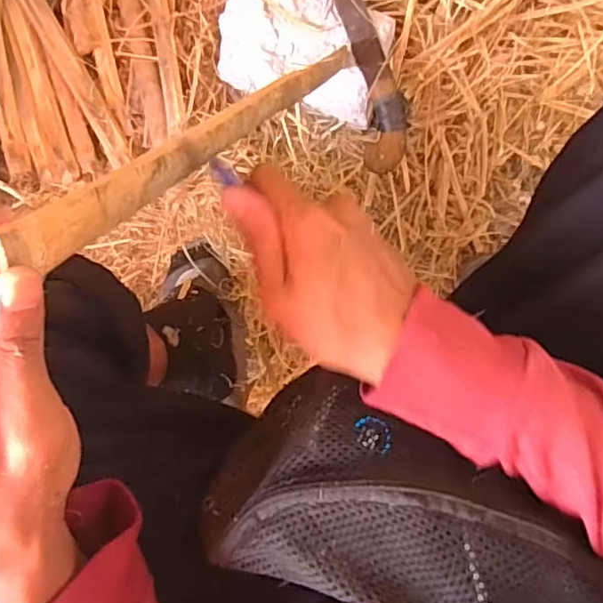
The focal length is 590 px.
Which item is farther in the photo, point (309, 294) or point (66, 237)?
point (309, 294)

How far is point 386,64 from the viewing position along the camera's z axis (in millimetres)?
609

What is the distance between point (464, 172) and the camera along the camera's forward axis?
698mm

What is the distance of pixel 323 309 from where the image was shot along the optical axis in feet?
0.94

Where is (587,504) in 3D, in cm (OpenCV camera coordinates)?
(12.8, 8.8, 28.9)

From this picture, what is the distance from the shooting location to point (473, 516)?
0.949ft

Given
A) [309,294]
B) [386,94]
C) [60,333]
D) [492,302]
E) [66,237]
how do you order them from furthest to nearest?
[386,94], [60,333], [492,302], [309,294], [66,237]

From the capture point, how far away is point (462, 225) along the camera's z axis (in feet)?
2.33

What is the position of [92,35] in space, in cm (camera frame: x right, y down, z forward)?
(-27.8, -35.6, 72.0)

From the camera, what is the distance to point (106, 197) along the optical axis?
23.4 cm

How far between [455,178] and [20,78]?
0.58m

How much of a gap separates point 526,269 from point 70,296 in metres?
0.32

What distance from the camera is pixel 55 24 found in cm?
71.1

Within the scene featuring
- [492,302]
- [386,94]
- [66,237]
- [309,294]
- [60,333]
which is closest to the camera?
[66,237]

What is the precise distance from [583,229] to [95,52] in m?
0.64

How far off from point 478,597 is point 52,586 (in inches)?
7.16

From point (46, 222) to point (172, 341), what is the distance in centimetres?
36.1

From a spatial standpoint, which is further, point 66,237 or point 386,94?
point 386,94

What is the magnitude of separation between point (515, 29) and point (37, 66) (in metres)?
0.60

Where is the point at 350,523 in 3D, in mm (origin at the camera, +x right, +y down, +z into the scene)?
(21, 99, 291)

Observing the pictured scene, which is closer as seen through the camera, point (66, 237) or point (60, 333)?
point (66, 237)

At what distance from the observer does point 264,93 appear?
376 mm

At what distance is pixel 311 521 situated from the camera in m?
0.29
